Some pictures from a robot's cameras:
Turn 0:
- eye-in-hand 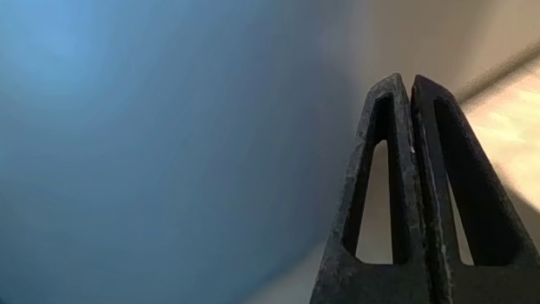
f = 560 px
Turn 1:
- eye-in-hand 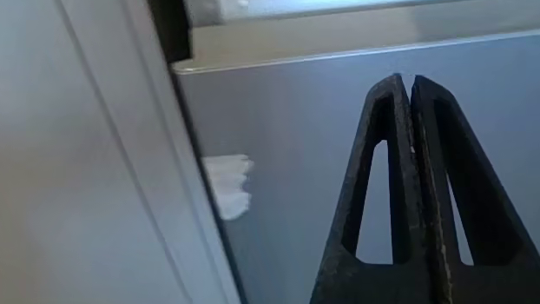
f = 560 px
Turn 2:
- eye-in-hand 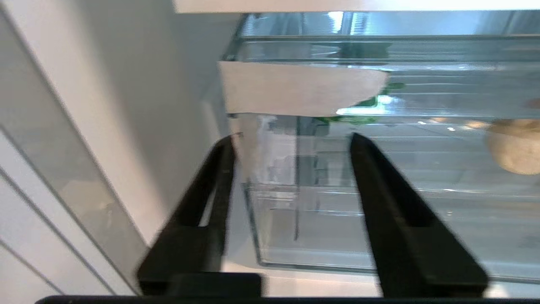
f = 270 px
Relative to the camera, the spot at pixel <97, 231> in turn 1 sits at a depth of 73.4 centimeters.
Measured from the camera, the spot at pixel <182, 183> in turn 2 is 31.5 centimeters away.
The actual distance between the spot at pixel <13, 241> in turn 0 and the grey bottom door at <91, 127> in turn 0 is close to 17.6 centimeters.
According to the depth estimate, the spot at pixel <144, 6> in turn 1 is 49.3 centimeters from the camera.
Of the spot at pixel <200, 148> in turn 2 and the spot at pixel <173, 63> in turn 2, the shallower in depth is the spot at pixel <173, 63> in turn 2.
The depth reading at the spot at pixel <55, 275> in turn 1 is 80.1 centimeters.
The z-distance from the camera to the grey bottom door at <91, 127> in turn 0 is 69.8 centimeters.
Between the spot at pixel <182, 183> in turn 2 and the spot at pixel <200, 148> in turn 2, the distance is 4.7 centimeters.
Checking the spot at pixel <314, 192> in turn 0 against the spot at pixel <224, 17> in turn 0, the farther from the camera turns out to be the spot at pixel <314, 192> in turn 0.
